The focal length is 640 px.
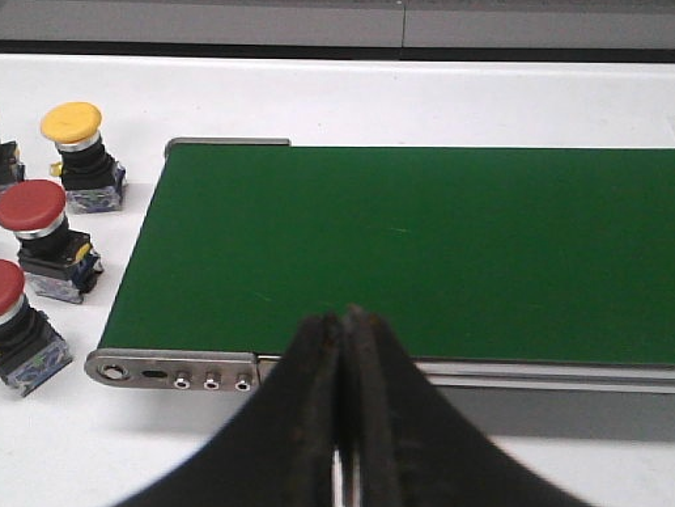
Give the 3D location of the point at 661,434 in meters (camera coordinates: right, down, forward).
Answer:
(0.169, 0.094, 0.344)

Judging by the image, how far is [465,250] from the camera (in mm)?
341

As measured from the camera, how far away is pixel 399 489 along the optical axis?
68 millimetres

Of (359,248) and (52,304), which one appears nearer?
(359,248)

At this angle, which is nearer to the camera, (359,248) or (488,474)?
(488,474)

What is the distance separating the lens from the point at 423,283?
0.327m

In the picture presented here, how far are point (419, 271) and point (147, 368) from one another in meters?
0.141

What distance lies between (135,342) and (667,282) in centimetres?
26.2

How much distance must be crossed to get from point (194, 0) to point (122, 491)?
397mm

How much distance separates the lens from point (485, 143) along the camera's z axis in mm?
500

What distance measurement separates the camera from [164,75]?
56.7 centimetres

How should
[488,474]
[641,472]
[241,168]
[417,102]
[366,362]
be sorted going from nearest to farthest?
1. [488,474]
2. [366,362]
3. [641,472]
4. [241,168]
5. [417,102]

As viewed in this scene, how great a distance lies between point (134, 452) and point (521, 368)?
20.3 centimetres

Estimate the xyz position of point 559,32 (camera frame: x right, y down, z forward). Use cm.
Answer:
(19.4, -19.3, 55.1)

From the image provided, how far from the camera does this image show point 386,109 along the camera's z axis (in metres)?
0.530

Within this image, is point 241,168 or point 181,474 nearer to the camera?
point 181,474

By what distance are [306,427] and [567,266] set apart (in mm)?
280

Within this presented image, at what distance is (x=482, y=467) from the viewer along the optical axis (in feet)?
0.229

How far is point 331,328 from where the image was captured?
0.106 m

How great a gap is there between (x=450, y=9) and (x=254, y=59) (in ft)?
0.594

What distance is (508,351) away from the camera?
0.984 ft

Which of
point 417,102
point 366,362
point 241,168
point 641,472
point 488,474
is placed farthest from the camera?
point 417,102

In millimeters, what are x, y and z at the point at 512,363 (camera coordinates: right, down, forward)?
(80, 50, 298)
